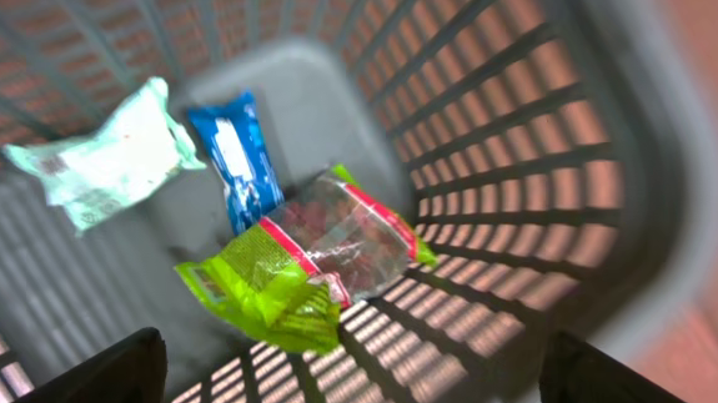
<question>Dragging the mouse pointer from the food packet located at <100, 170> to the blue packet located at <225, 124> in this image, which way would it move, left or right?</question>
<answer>right</answer>
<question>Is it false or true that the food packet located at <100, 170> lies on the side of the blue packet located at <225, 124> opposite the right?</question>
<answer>true</answer>
